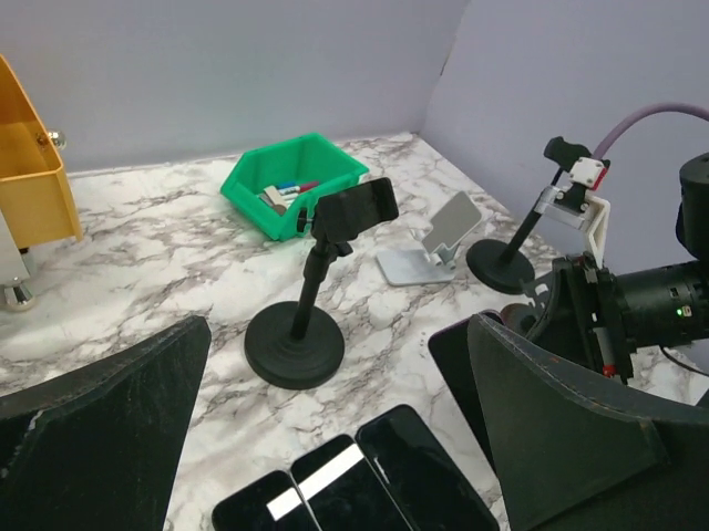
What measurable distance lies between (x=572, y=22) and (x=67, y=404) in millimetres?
846

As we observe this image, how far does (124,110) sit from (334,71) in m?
0.345

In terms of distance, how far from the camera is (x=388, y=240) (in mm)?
676

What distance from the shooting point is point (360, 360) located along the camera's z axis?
506mm

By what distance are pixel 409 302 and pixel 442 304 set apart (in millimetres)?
50

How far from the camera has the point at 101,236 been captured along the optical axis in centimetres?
53.6

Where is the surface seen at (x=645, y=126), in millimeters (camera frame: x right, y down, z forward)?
(436, -219, 651)

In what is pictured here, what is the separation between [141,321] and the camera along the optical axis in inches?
18.38

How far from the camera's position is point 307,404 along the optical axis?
1.474 feet

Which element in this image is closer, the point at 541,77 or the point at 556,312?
the point at 556,312

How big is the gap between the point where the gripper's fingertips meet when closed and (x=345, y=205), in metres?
0.191

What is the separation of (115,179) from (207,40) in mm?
235

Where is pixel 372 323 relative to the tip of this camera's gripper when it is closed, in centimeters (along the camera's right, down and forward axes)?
(2.5, 4.8, 40.0)

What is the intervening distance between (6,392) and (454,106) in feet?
2.854

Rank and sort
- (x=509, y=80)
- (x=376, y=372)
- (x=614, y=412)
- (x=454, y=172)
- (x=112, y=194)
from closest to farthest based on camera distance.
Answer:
1. (x=614, y=412)
2. (x=376, y=372)
3. (x=112, y=194)
4. (x=509, y=80)
5. (x=454, y=172)

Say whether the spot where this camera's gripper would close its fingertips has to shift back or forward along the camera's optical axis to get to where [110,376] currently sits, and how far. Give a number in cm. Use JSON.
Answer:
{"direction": "back", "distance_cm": 5.7}

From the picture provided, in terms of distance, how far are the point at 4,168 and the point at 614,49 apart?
820mm

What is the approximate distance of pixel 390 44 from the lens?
0.781 meters

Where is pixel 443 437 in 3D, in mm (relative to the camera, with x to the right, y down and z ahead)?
(91, 178, 463)

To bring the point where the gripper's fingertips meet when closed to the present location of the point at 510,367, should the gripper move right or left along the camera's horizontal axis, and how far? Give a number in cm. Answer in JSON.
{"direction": "right", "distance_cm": 4.5}

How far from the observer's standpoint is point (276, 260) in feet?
1.916

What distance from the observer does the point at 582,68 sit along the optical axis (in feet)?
2.290

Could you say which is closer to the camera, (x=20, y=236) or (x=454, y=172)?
(x=20, y=236)

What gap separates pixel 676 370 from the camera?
0.635 meters

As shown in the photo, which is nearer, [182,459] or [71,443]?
[71,443]

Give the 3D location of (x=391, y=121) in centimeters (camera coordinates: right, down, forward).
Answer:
(7.1, -32.0, 92.6)

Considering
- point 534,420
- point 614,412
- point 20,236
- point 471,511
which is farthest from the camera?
point 471,511
